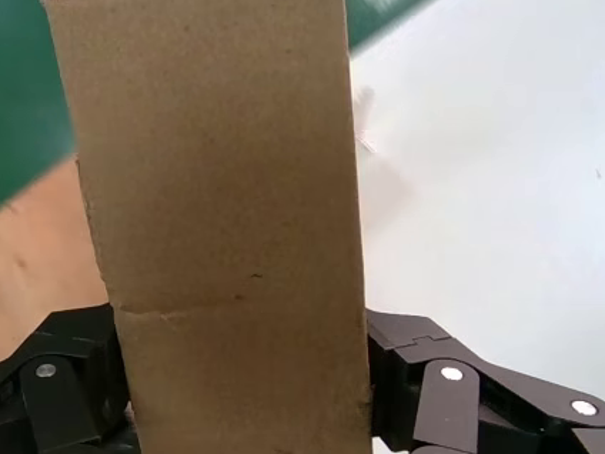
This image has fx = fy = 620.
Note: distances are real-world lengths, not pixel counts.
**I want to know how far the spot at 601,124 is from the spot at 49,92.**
About 50.1 cm

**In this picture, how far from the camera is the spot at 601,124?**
About 61.5 cm

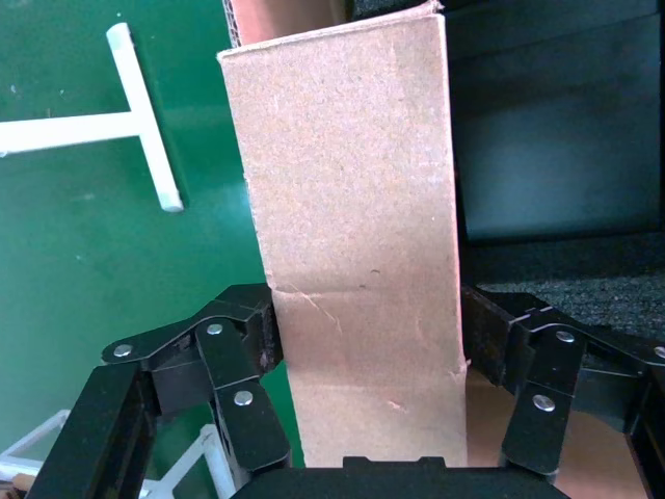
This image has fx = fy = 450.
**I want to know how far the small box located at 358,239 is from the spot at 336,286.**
About 1.6 cm

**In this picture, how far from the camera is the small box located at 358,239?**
About 12.6 cm

